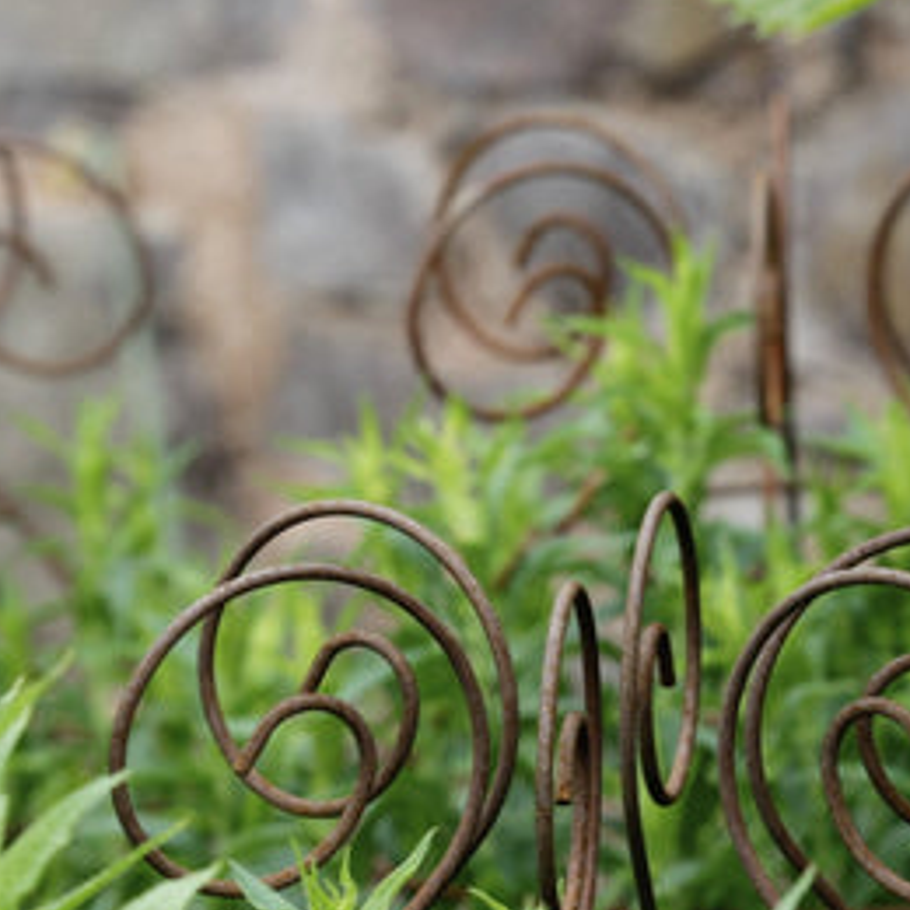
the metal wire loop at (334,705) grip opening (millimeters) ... 113
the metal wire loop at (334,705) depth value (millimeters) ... 1046
